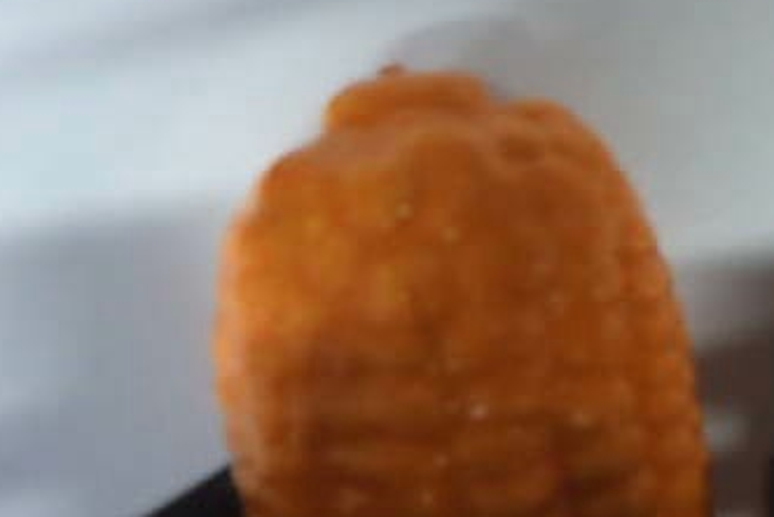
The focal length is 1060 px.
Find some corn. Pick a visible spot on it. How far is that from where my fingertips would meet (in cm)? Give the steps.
Where the fingertips would meet: pixel (524, 480), depth ≈ 13.3 cm
Corn: pixel (464, 452), depth ≈ 9.7 cm
Forward = object depth − fingertip depth = 9.7 − 13.3 = -3.6 cm
Right of the fingertips ≈ -0.5 cm
Down from the fingertips ≈ -1.0 cm
Straight-line distance = √(forward² + right² + down²) = √((-3.6)² + (-0.5)² + (-1.0)²) = 3.8 cm
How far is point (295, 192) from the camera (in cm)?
10.2
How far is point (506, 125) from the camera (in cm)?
10.6
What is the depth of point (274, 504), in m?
0.10
